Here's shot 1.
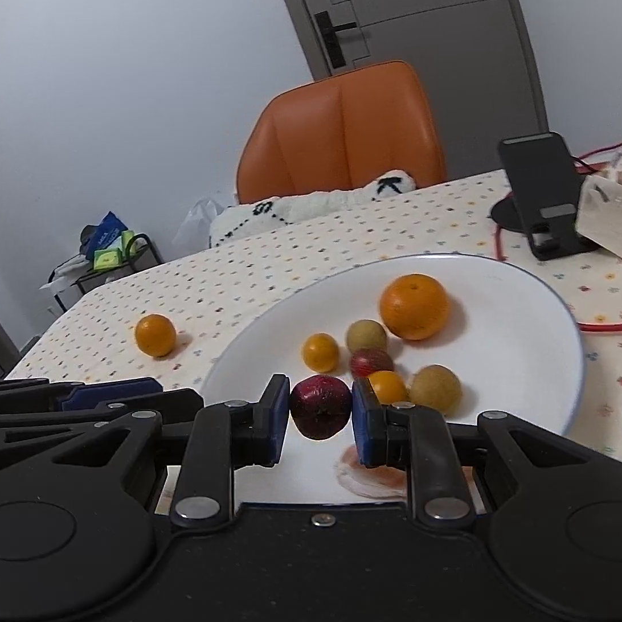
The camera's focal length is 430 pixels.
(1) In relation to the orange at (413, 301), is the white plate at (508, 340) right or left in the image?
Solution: right
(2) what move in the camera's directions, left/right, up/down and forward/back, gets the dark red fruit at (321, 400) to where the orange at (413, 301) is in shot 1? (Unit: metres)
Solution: 0.053 meters right, 0.024 meters up, 0.122 meters forward
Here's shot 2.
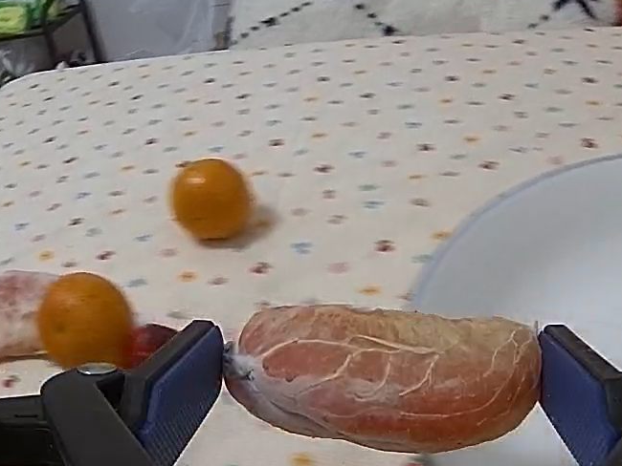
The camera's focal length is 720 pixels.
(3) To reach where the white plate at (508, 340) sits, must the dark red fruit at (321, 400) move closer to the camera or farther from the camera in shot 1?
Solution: farther
